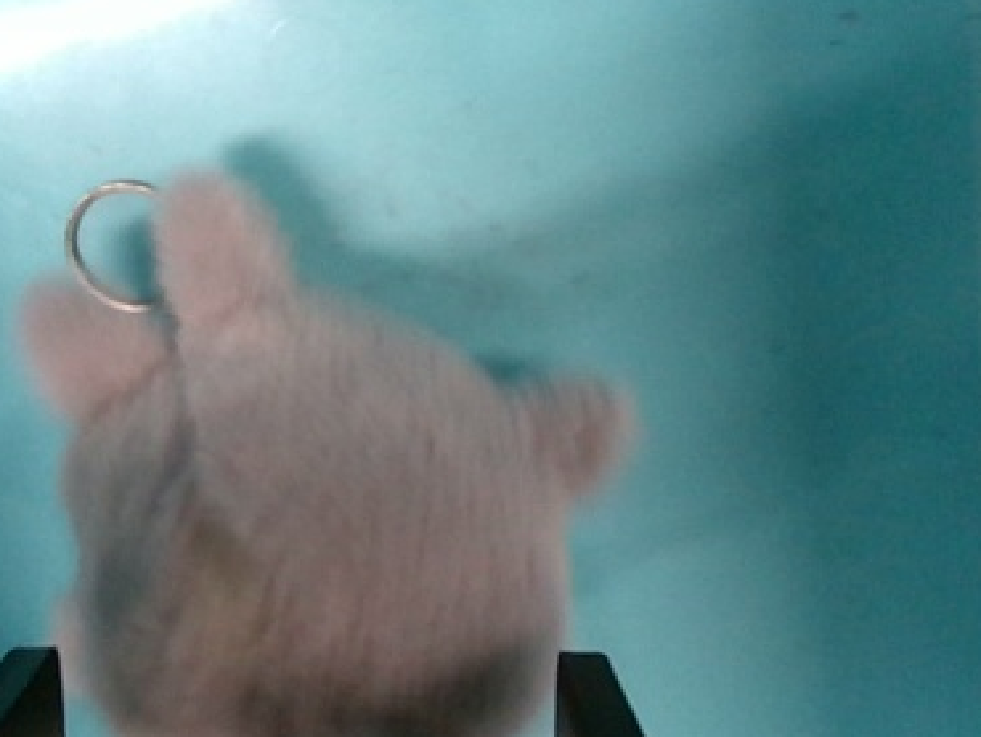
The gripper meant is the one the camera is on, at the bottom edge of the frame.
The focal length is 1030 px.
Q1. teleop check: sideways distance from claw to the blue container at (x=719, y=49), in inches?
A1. right by 2.7 inches

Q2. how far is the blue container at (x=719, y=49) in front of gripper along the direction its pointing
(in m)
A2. about 0.019 metres

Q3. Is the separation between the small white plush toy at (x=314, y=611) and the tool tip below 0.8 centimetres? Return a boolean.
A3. false

